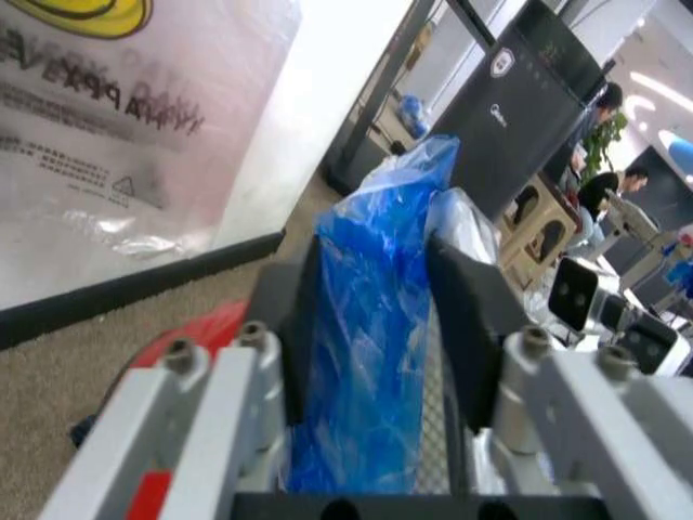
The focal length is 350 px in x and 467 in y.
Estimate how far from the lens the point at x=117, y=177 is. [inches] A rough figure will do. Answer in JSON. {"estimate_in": 12}
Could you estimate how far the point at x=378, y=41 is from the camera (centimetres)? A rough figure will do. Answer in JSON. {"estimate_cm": 60}
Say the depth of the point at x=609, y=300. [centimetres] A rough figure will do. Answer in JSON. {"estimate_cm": 28}
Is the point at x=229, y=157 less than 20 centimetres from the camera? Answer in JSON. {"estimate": false}
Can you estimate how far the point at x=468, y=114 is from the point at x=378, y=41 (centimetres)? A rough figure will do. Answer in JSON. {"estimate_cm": 23}
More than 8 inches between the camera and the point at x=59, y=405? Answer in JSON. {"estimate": true}
